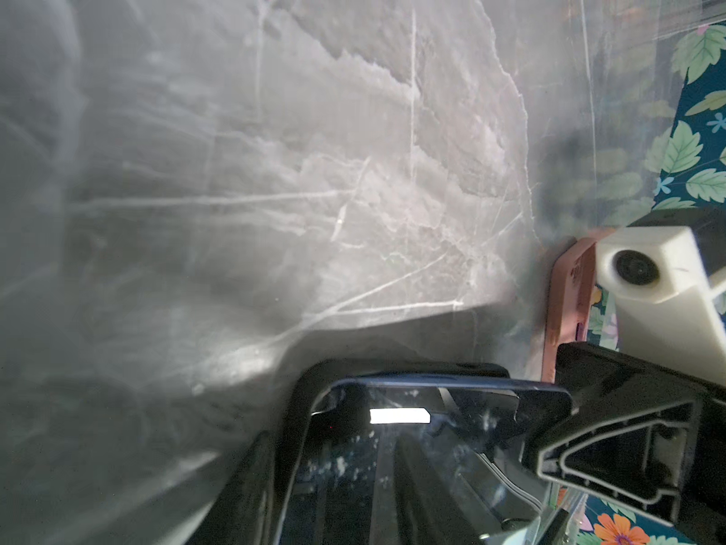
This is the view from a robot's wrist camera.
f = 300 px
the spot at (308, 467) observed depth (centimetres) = 9.2
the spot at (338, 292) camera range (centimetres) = 10.4
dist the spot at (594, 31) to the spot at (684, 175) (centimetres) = 51.7
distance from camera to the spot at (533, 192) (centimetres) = 20.3
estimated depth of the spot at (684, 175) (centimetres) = 56.6
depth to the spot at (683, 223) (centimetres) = 16.0
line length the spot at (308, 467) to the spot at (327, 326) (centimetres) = 4.1
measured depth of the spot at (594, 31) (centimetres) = 22.3
